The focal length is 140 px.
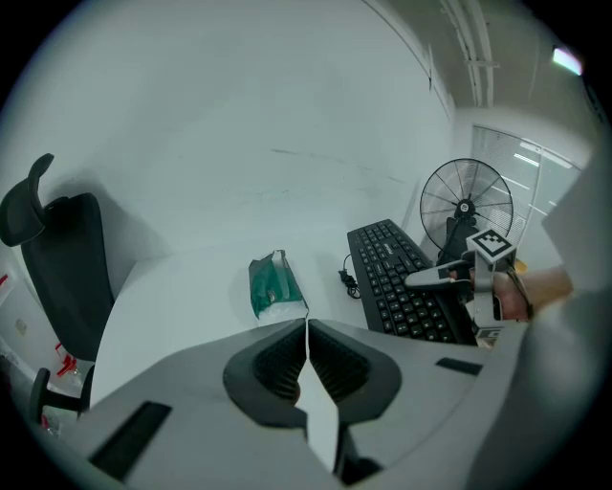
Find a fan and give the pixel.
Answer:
[466, 205]

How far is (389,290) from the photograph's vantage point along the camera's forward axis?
0.24 metres

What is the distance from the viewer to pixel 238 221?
0.45 m

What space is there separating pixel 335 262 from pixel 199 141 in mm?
580

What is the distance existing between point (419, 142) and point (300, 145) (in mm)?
1016

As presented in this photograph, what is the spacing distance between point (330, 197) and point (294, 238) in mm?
237

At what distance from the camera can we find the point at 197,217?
0.37 metres

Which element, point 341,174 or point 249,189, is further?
point 341,174

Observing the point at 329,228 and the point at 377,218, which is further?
the point at 377,218

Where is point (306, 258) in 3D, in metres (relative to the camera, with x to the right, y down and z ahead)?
(0.005, 0.047, 0.505)

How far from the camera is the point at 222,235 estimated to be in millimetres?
438

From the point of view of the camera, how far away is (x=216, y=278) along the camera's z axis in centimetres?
33.7

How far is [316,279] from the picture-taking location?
45.0cm

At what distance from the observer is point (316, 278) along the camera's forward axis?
45.5 cm

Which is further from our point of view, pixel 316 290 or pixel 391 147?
pixel 391 147

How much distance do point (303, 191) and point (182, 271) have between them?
475 mm

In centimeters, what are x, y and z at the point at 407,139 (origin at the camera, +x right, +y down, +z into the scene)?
(65.7, -68.2, 68.3)

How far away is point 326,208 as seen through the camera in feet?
2.02
